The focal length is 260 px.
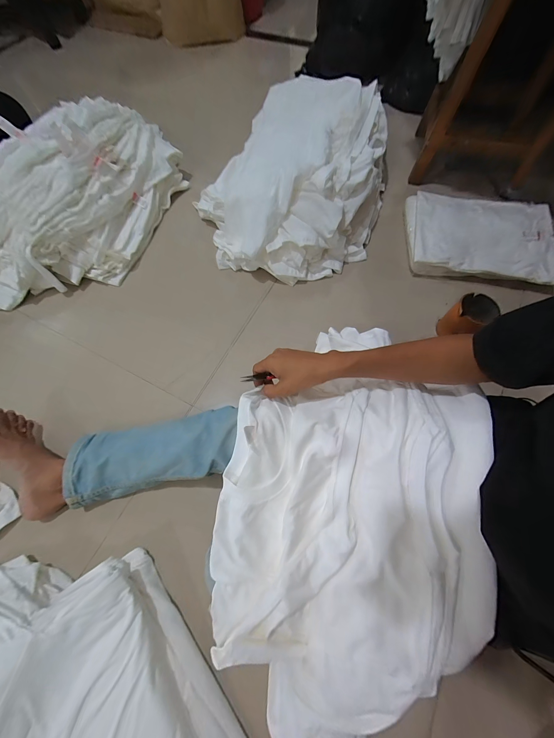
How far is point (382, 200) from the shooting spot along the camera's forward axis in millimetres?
847

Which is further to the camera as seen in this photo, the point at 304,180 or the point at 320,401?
the point at 304,180

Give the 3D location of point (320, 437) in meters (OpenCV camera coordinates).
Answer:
(0.064, 0.102, 0.384)

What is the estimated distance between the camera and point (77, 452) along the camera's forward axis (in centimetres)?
50.1

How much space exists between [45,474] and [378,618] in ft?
1.905

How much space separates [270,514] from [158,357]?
1.559 ft

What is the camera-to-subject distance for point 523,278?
0.672 m

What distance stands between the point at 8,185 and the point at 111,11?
207.9 cm

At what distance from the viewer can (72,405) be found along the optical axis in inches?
23.94

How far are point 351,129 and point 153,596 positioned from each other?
116.6 cm

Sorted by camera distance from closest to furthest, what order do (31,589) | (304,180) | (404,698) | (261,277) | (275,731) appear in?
(404,698), (275,731), (31,589), (304,180), (261,277)

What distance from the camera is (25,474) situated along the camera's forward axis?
47.3 centimetres

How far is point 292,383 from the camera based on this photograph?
384 mm

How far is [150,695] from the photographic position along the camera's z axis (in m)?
0.355

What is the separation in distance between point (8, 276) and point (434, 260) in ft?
3.653

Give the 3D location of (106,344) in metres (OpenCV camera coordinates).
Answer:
(-0.429, -0.062, 0.654)

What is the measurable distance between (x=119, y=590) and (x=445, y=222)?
1092mm

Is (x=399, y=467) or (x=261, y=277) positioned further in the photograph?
(x=261, y=277)

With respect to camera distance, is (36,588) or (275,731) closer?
(275,731)

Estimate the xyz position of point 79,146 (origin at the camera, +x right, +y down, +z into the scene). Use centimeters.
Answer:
(-52.1, -58.8, 68.7)

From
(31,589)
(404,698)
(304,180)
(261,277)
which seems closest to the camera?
(404,698)

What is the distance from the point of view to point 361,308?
716mm

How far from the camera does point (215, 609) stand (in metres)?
0.344
